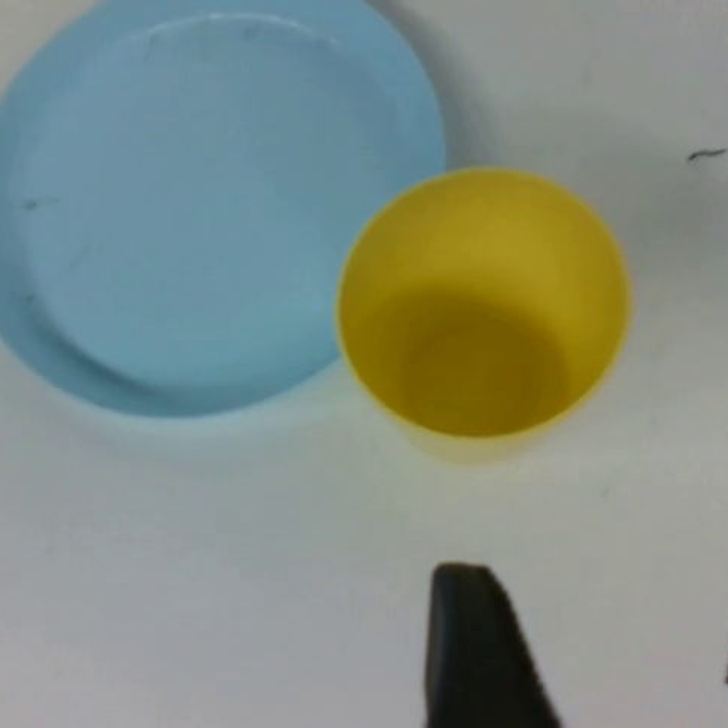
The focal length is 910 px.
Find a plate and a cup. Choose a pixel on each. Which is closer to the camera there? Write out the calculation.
Plate: pixel (190, 199), depth: about 37.6 cm
Cup: pixel (480, 304), depth: about 32.8 cm
Compare the depths: 32.8 < 37.6
Answer: cup
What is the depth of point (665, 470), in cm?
31.2
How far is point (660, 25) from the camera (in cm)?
35.5
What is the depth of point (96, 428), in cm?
36.0
